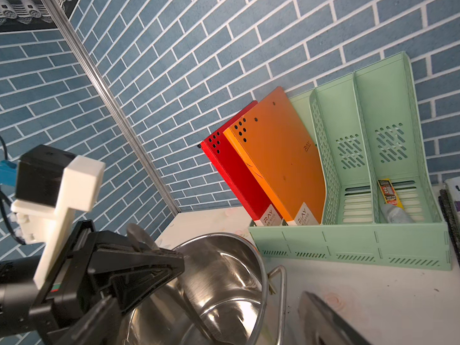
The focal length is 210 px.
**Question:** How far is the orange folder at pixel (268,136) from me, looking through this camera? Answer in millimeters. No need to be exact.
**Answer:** 438 mm

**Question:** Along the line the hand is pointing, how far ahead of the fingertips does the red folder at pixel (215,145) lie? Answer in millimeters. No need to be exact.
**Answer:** 365 mm

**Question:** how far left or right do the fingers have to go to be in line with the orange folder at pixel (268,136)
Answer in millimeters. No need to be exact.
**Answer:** 131 mm right

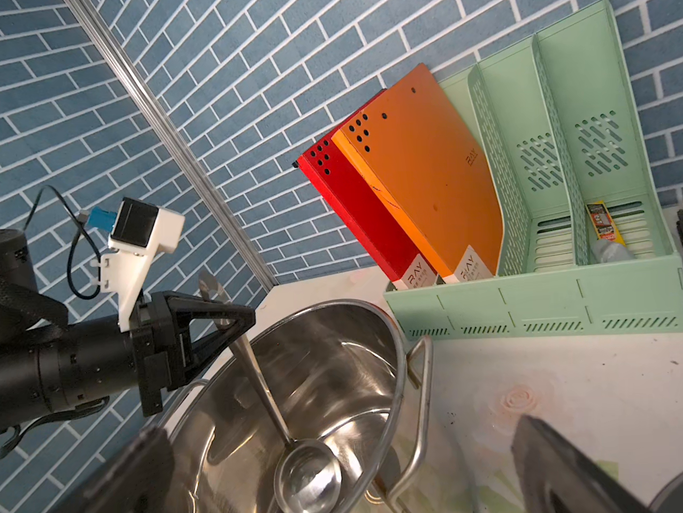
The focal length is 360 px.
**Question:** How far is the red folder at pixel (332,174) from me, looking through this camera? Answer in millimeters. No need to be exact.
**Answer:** 466 mm

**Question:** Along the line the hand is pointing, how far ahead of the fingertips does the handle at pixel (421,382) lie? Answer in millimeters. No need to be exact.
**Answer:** 125 mm

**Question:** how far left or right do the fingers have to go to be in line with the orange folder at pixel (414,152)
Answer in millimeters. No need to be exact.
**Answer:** 102 mm right

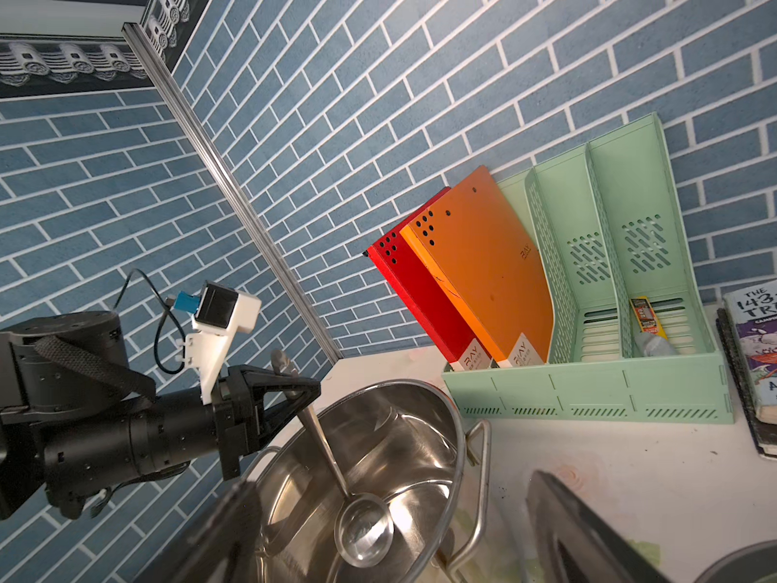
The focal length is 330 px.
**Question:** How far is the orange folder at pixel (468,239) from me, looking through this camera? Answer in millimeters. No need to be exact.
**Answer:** 460 mm

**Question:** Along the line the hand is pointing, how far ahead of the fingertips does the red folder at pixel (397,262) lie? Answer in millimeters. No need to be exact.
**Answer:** 377 mm

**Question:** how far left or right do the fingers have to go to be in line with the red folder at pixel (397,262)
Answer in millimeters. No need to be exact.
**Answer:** 15 mm right

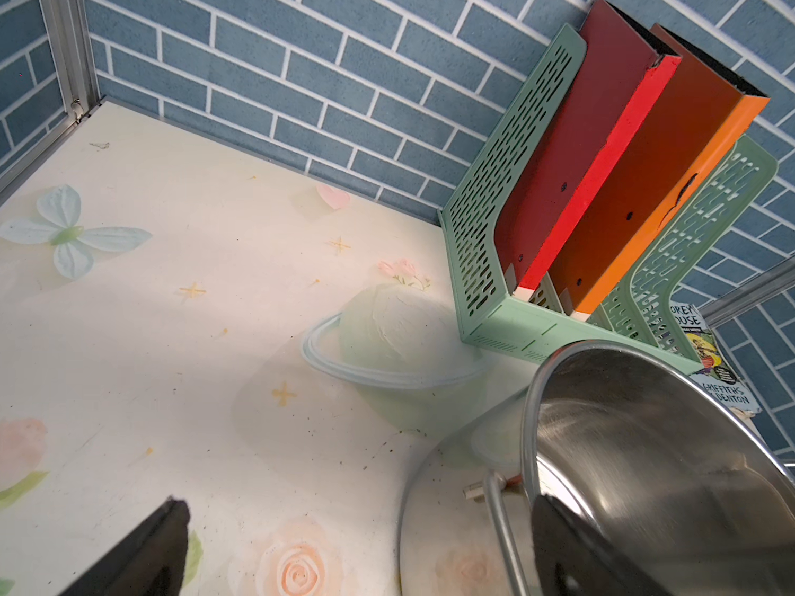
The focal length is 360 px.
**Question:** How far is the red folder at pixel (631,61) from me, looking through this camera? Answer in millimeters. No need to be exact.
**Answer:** 280 mm

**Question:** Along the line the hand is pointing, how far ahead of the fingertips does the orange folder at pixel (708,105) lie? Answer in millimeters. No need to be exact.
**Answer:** 264 mm

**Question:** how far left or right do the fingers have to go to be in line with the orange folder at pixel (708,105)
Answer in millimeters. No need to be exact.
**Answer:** 284 mm right

